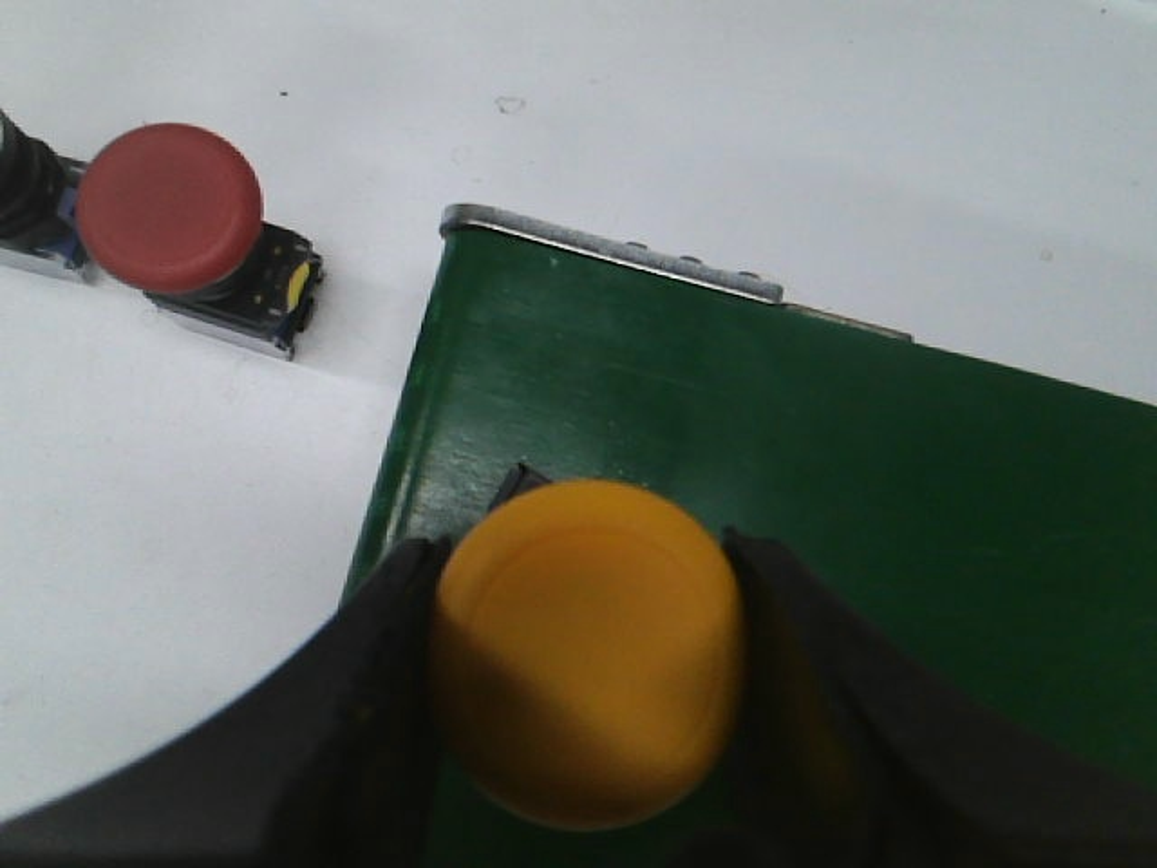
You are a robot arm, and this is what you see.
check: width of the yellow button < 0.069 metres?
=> Yes.
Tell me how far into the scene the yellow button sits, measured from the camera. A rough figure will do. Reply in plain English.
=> Somewhere near 0.11 metres.
